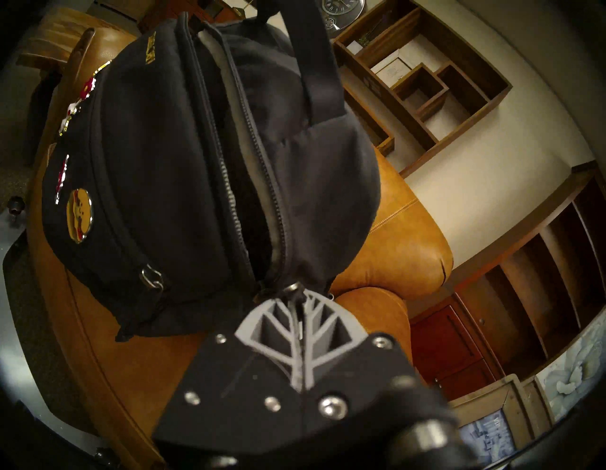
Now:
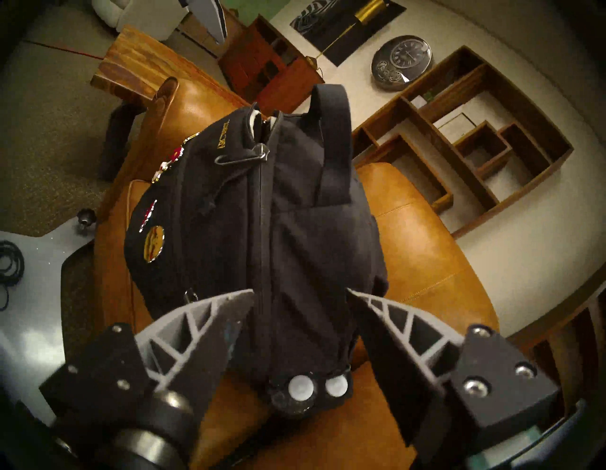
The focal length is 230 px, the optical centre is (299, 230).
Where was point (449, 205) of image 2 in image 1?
[391, 148]
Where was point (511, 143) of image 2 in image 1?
[447, 84]
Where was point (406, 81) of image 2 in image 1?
[340, 27]
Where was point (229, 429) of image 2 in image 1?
hidden
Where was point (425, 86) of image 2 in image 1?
[360, 31]
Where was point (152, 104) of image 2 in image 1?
[69, 61]
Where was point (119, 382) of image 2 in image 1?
on the gripper
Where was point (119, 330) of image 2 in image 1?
on the gripper
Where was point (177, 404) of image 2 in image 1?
on the gripper
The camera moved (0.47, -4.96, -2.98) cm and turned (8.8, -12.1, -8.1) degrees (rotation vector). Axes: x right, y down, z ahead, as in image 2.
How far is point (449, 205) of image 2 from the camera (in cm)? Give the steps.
Same point in image 1: (391, 148)
Lens distortion: too large to triangulate
Depth by eye ≈ 154.6 cm
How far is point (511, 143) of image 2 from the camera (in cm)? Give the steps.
Same point in image 1: (447, 84)
Lens distortion: too large to triangulate
Depth by eye ≈ 132.4 cm
